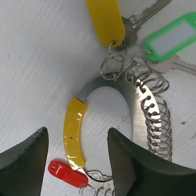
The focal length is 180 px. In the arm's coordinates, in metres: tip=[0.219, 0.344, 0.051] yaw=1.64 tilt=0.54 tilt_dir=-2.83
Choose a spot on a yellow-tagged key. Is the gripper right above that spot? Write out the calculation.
Yellow-tagged key: pixel (105, 18)
Spot straight below the gripper: (82, 116)
Offset right in the image ~ 0.017 m
Offset up in the image ~ 0.085 m
Image right, in the arm's axes = (cos(yaw), sin(yaw)) = (cos(1.64), sin(1.64)) = (-0.069, 0.998)
Image up, in the arm's axes = (-sin(yaw), cos(yaw)) = (-0.998, -0.069)
Move = offset right * image right + offset up * image up = 0.017 * (-0.069, 0.998) + 0.085 * (-0.998, -0.069) = (-0.086, 0.011) m
Target = tip + move = (0.219, 0.344) + (-0.086, 0.011) = (0.133, 0.355) m
Length of the move = sqrt((-0.086)**2 + 0.011**2) = 0.087 m
Lined up (within 0.02 m)? 0.087 >= 0.02, so no
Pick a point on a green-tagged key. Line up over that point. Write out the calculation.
Green-tagged key: pixel (176, 34)
Spot straight below the gripper: (82, 116)
Offset right in the image ~ 0.071 m
Offset up in the image ~ 0.073 m
Image right, in the arm's axes = (cos(yaw), sin(yaw)) = (cos(1.64), sin(1.64)) = (-0.069, 0.998)
Image up, in the arm's axes = (-sin(yaw), cos(yaw)) = (-0.998, -0.069)
Move = offset right * image right + offset up * image up = 0.071 * (-0.069, 0.998) + 0.073 * (-0.998, -0.069) = (-0.078, 0.066) m
Target = tip + move = (0.219, 0.344) + (-0.078, 0.066) = (0.141, 0.410) m
Length of the move = sqrt((-0.078)**2 + 0.066**2) = 0.102 m
Already lined up (within 0.02 m)? 0.102 >= 0.02, so no
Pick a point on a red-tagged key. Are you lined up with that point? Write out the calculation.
Red-tagged key: pixel (67, 173)
Spot straight below the gripper: (82, 116)
Offset right in the image ~ -0.017 m
Offset up in the image ~ -0.070 m
Image right, in the arm's axes = (cos(yaw), sin(yaw)) = (cos(1.64), sin(1.64)) = (-0.069, 0.998)
Image up, in the arm's axes = (-sin(yaw), cos(yaw)) = (-0.998, -0.069)
Move = offset right * image right + offset up * image up = -0.017 * (-0.069, 0.998) + (-0.070) * (-0.998, -0.069) = (0.071, -0.012) m
Target = tip + move = (0.219, 0.344) + (0.071, -0.012) = (0.290, 0.332) m
Length of the move = sqrt(0.071**2 + (-0.012)**2) = 0.072 m
Lined up (within 0.02 m)? 0.072 >= 0.02, so no
